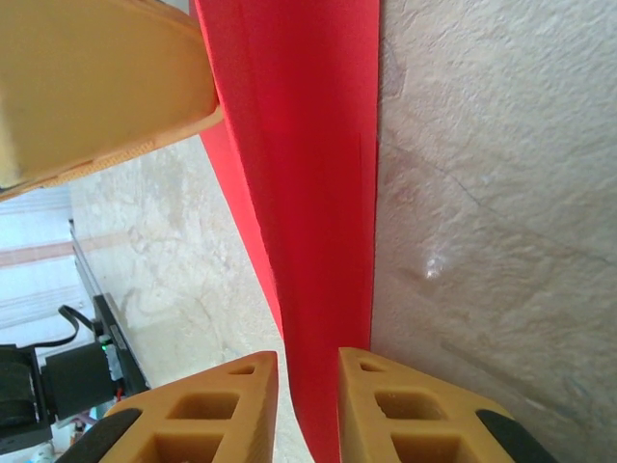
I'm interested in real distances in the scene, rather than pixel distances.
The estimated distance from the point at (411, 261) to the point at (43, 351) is 44.4 centimetres.
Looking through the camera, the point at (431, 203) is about 7.6 centimetres away.
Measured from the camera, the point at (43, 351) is 39.2 centimetres away.
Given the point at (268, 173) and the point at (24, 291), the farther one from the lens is the point at (24, 291).
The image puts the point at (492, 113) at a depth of 6.4 centimetres.
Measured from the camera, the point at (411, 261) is 8.3 centimetres away.
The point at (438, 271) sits 7.7 centimetres from the camera.
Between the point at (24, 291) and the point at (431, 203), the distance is 72.2 centimetres.
